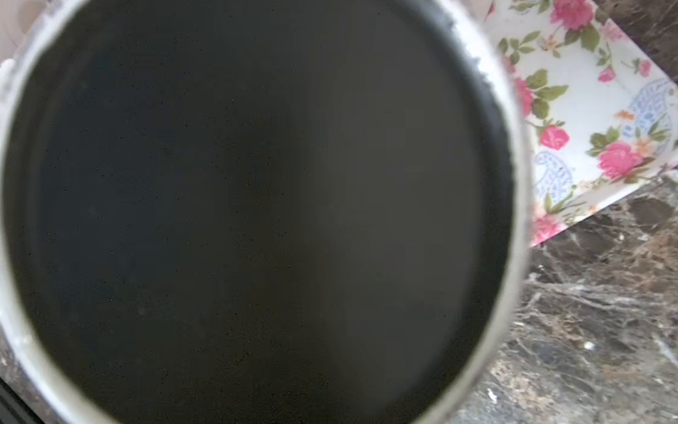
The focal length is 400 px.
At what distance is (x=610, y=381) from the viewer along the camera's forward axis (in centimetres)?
23.6

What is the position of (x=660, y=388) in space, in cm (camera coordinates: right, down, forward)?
(15.2, 8.0, 22.8)

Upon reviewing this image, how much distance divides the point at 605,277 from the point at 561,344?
0.132 feet

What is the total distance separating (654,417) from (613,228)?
8.7cm

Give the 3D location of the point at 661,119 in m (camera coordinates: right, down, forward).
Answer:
(0.156, -0.044, 0.227)

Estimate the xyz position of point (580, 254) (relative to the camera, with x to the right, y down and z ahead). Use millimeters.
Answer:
(127, 21, 243)

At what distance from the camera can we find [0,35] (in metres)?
0.53

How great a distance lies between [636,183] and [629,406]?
0.10 m

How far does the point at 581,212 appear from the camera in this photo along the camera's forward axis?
23.0cm

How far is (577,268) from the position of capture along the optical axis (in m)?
0.24

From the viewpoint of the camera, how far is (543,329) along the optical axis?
0.816 ft

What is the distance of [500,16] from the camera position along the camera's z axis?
0.858 feet

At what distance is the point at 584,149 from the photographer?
0.795ft

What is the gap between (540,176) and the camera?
9.84 inches

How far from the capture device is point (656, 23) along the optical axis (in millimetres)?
235
